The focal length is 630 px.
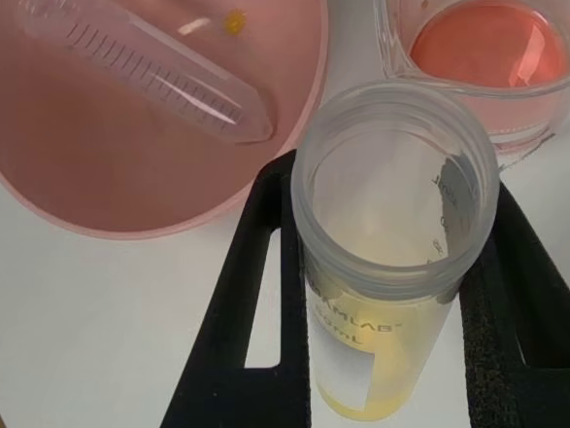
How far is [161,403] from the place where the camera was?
305 millimetres

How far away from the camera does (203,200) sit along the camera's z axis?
0.28 metres

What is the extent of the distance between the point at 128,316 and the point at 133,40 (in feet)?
0.43

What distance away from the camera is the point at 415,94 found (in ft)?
0.34

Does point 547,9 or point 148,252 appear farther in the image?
point 148,252

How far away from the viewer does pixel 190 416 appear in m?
0.07

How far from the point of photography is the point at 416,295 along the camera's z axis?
102 mm

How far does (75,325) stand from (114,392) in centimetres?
3.9

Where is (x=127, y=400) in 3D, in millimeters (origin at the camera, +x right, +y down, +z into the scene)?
(-75, 90, 309)

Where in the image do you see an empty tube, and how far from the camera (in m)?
[144, 70], 0.275 m

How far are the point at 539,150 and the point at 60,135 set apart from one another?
0.700 ft

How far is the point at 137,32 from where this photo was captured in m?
0.27

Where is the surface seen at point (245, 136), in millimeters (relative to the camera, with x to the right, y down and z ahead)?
(-17, -35, 283)

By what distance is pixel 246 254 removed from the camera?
10.6 cm

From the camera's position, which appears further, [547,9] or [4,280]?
[4,280]

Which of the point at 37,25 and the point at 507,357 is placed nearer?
the point at 507,357

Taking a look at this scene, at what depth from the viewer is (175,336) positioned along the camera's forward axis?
306mm

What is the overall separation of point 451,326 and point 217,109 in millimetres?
140
